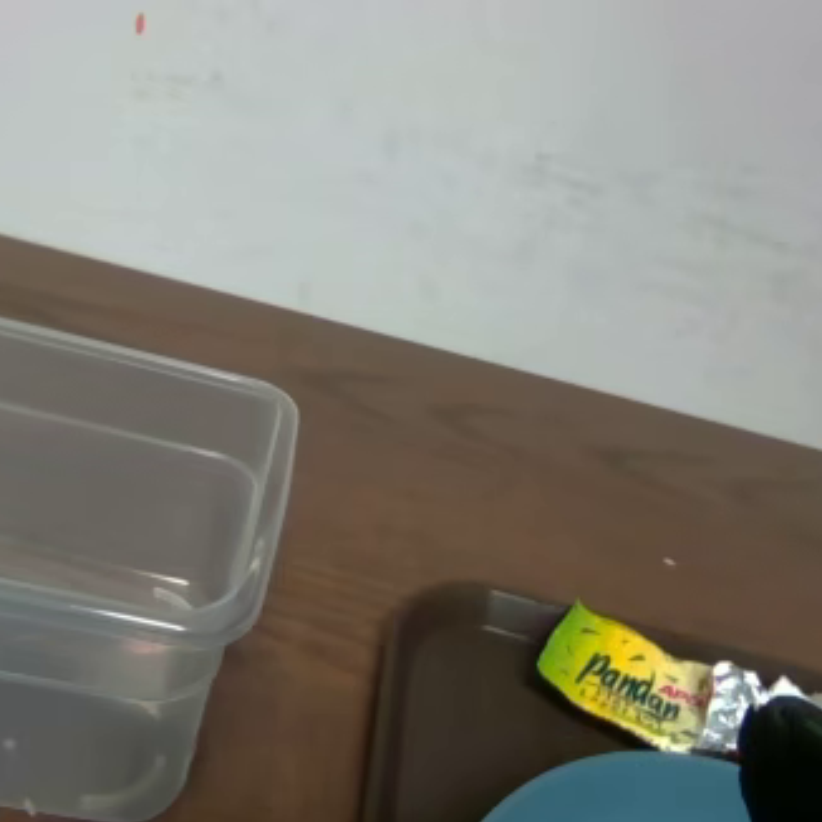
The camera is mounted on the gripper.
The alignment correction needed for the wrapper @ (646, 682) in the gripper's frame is 11.8cm right and 15.6cm down.
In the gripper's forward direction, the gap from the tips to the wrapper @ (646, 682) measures 18.7cm.
